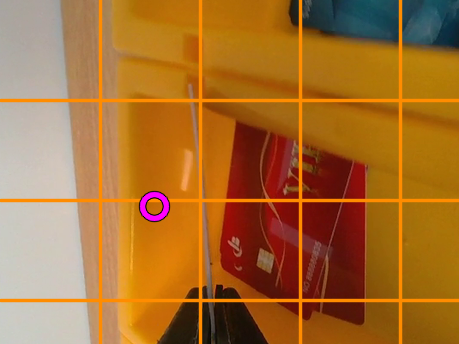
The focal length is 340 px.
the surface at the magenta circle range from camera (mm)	128
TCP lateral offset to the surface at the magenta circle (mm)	left 23
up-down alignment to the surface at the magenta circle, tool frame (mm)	up 9
